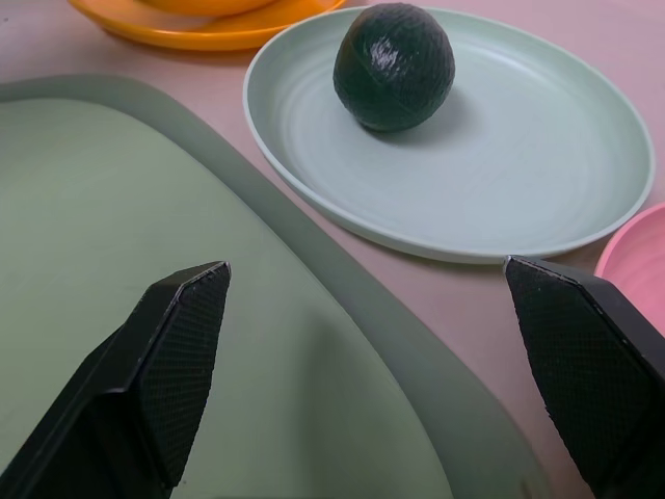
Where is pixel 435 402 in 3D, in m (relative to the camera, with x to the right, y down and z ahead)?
(0.035, 0.050, 0.132)

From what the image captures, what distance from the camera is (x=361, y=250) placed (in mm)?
167

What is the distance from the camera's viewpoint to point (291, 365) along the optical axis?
13.5 cm

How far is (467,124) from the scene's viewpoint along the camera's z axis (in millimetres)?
219

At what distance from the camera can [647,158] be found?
0.610ft

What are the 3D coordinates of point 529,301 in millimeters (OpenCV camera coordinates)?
(45, 12, 91)

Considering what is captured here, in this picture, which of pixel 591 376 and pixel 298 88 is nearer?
pixel 591 376

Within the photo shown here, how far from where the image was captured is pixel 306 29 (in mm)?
228

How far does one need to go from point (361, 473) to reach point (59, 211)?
15.6 cm

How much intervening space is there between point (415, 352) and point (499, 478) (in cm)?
4.4

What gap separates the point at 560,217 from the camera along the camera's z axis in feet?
0.583

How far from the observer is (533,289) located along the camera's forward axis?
89 millimetres

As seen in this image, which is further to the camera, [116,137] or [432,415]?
[116,137]

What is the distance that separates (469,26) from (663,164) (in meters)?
0.138

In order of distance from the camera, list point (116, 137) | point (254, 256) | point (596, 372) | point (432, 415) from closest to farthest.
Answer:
1. point (596, 372)
2. point (432, 415)
3. point (254, 256)
4. point (116, 137)

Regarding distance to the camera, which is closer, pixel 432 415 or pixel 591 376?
pixel 591 376

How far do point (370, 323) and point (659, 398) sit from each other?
0.096 m

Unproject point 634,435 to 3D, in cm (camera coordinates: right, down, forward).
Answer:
(4.6, 2.8, 6.1)

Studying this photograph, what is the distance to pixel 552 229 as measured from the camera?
173 mm

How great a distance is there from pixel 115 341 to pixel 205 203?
4.79 inches

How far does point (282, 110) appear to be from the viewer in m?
0.209

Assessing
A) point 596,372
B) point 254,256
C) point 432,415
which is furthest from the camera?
point 254,256

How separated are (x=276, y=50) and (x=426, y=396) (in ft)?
0.600
